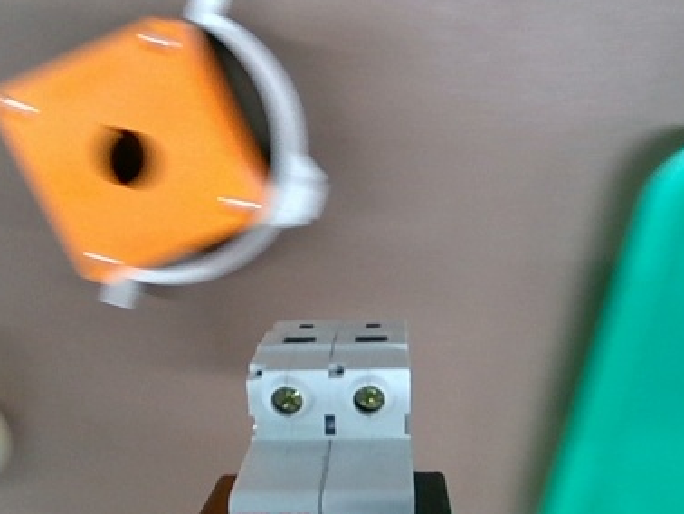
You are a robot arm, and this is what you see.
**Question:** camera distance: the point at [516, 308] less than the point at [324, 460]? Yes or no?
**Answer:** No

**Question:** camera distance: the point at [637, 62] less than the point at [272, 384]? Yes or no?
**Answer:** No

**Question:** Please give distance of the point at [324, 460] from the point at [516, 308]. Answer in cm. Answer in a sentence.
**Answer:** Taking depth into account, the point at [324, 460] and the point at [516, 308] are 20.6 cm apart.

**Question:** What's the distance from my viewpoint to the point at [201, 35]? Answer in cm. Answer in a sentence.
**Answer:** The z-distance from the camera to the point at [201, 35] is 28.9 cm.

**Question:** How far does the point at [189, 4] lie from the point of view of this shot? Answer in cm. Answer in a sentence.
**Answer:** The z-distance from the camera to the point at [189, 4] is 30.1 cm.

**Question:** How far is the point at [263, 167] from me, looking through this camera? Answer in cm. Answer in a sentence.
**Answer:** From the viewpoint of this photo, the point at [263, 167] is 31.0 cm away.

